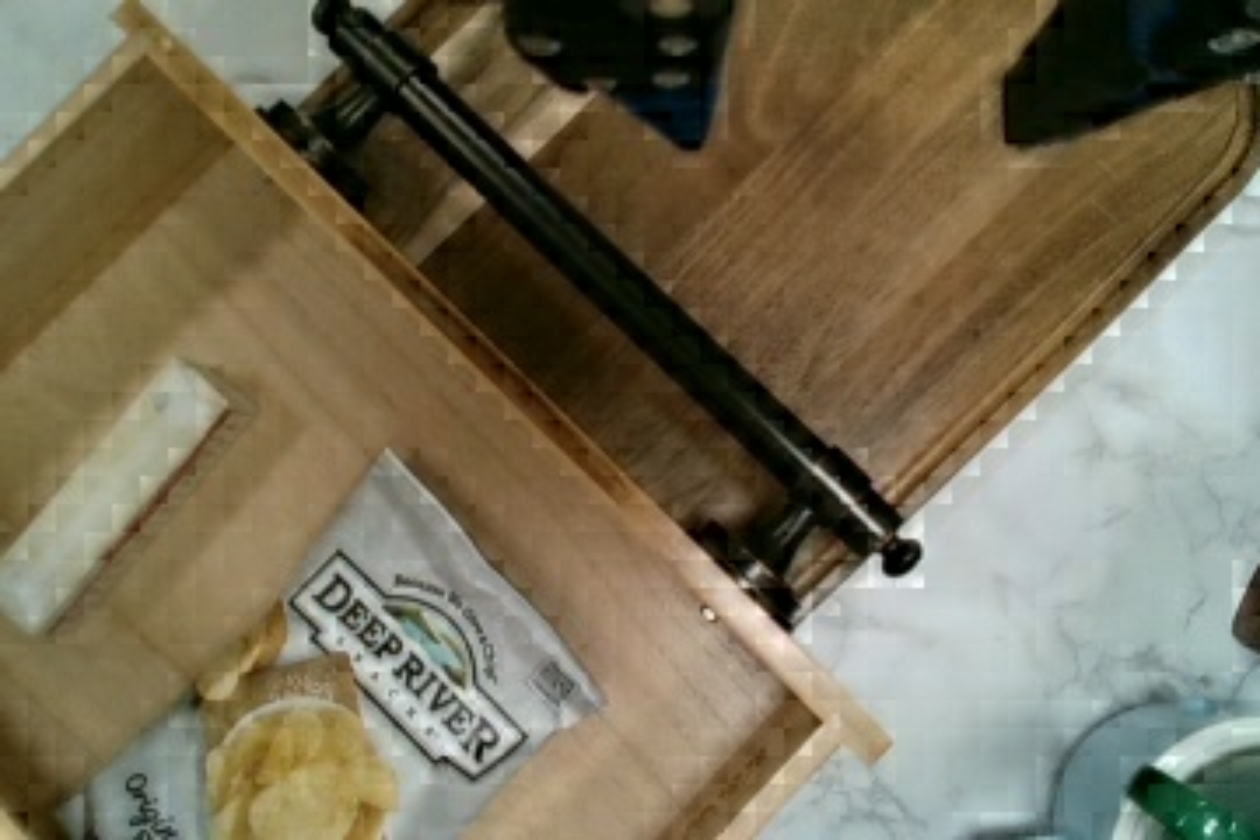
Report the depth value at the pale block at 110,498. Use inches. 16.4 in.
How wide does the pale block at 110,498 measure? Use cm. 2.9 cm.
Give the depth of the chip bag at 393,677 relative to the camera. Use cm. 40.0 cm.
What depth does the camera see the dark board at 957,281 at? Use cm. 45.6 cm.
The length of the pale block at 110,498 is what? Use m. 0.116 m.
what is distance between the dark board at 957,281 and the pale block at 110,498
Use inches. 13.8 in.
